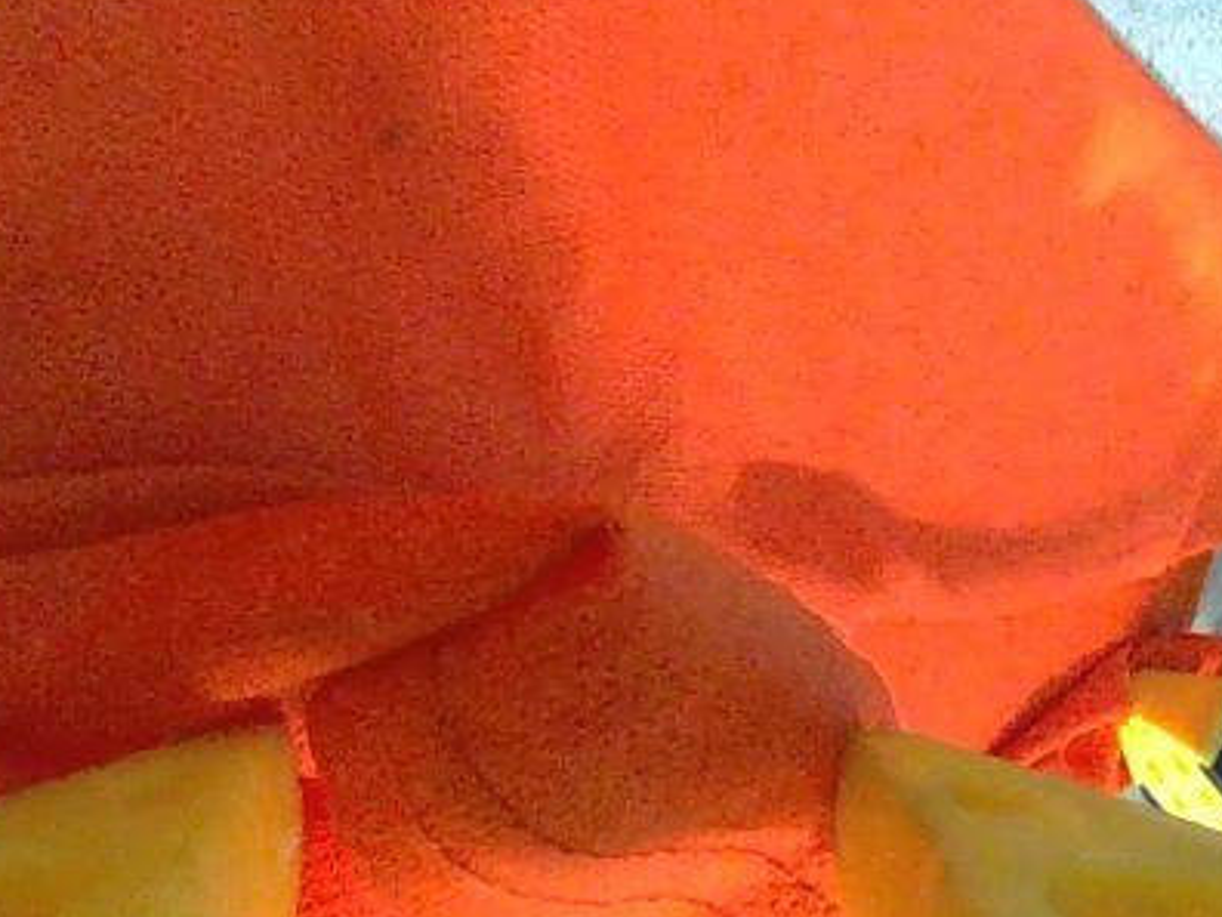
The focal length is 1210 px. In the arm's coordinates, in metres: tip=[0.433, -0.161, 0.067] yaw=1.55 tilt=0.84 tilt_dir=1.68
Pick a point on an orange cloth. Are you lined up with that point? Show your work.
Orange cloth: pixel (168, 69)
Going straight down, the gripper lands at: (565, 794)
Gap right in the image ≈ 0.004 m
Gap up in the image ≈ 0.050 m
Image right, in the arm's axes = (cos(yaw), sin(yaw)) = (cos(1.55), sin(1.55)) = (0.021, 1.000)
Image up, in the arm's axes = (-sin(yaw), cos(yaw)) = (-1.000, 0.021)
Move = gap right × image right + gap up × image up = 0.004 × (0.021, 1.000) + 0.050 × (-1.000, 0.021) = (-0.050, 0.005) m
Target = tip + move = (0.433, -0.161) + (-0.050, 0.005) = (0.383, -0.156) m
Length of the move = √((-0.050)² + 0.005²) = 0.050 m
Lined up (within 0.02 m)? 0.050 ≥ 0.02, so no
